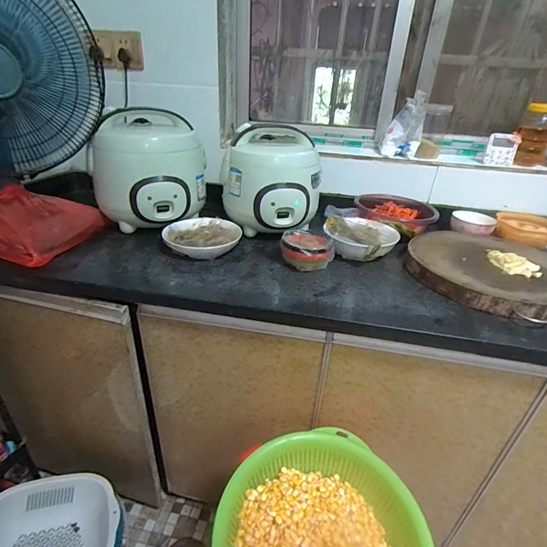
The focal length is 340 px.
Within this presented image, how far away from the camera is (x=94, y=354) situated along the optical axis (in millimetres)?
765

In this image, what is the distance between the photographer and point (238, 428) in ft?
2.788

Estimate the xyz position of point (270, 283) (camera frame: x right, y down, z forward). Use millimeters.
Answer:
(-7, 20, 691)

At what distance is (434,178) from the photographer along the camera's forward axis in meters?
0.985

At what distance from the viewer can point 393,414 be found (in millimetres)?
720

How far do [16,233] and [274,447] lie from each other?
0.690m

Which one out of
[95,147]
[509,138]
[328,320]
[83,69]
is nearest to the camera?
[328,320]

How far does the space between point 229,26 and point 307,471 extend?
1.159 m

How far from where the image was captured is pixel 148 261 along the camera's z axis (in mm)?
774

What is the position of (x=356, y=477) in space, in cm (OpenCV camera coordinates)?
(15.2, 37.3, 61.6)

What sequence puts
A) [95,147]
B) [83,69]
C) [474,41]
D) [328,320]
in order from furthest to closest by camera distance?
[474,41] > [95,147] > [83,69] > [328,320]

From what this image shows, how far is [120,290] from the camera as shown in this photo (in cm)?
67.0

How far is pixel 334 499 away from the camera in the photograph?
1.927 ft

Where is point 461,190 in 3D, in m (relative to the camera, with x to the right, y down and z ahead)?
(0.548, -0.242, 0.982)

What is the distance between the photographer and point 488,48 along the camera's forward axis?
103.5 cm

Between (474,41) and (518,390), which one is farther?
(474,41)

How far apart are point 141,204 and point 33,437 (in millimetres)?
801

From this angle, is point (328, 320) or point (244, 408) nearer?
point (328, 320)

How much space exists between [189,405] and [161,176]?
0.567 m

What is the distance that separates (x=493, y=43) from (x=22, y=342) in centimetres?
158.3

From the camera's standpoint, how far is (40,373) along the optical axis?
2.987 ft

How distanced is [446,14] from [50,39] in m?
0.951

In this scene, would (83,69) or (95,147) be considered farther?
(95,147)
